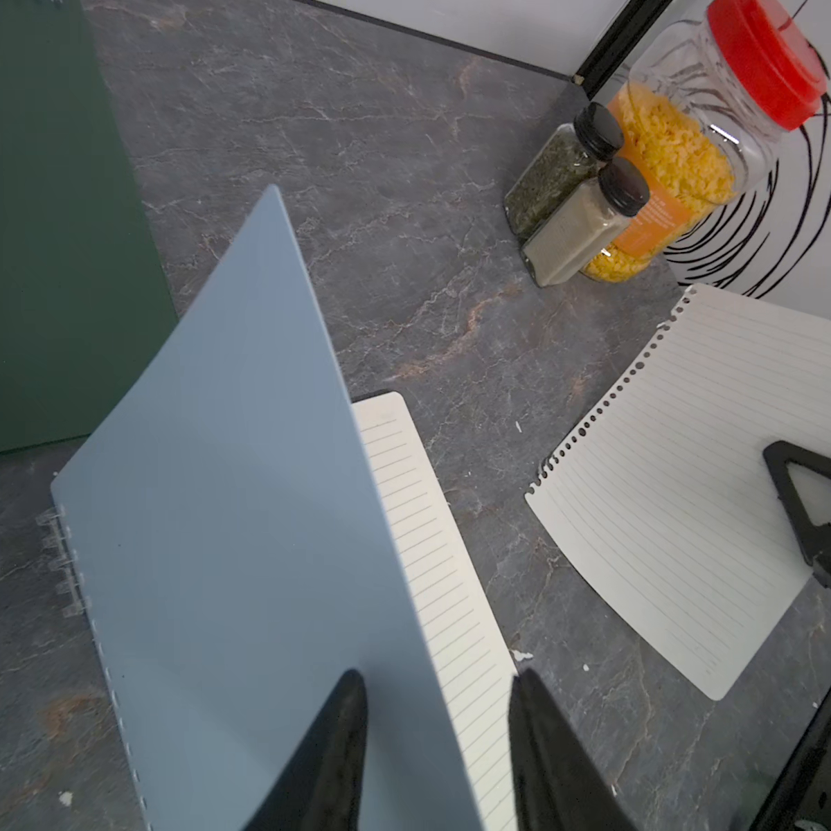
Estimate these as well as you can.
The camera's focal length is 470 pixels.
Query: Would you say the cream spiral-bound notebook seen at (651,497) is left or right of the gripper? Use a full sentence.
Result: The side of the gripper that the cream spiral-bound notebook seen at (651,497) is on is the right.
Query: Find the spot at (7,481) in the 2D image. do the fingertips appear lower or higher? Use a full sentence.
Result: In the 2D image, the fingertips appear lower than the spot at (7,481).
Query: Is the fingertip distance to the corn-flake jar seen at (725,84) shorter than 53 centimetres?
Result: Yep.
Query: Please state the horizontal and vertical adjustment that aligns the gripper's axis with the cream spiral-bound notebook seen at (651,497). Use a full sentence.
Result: To line the gripper up with the cream spiral-bound notebook seen at (651,497) in its own frame, it should move 16.2 centimetres to the right and 12.5 centimetres down.
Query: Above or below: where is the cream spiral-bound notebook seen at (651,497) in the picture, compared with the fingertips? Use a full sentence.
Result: In the picture, the cream spiral-bound notebook seen at (651,497) is above the fingertips.
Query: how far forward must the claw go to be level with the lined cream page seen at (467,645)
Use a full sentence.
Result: Counting only the direction the gripper points, the lined cream page seen at (467,645) is ahead of the jaw tips by 13.1 centimetres.
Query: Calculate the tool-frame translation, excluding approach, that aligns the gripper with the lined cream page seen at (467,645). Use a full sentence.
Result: In the gripper's frame, pointing the fingers straight at the lined cream page seen at (467,645) calls for a shift of 1.5 centimetres to the right and 15.3 centimetres down.
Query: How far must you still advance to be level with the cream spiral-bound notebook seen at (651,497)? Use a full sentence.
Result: Only counting the approach direction, the cream spiral-bound notebook seen at (651,497) is forward of the fingertip plane by 23.4 centimetres.
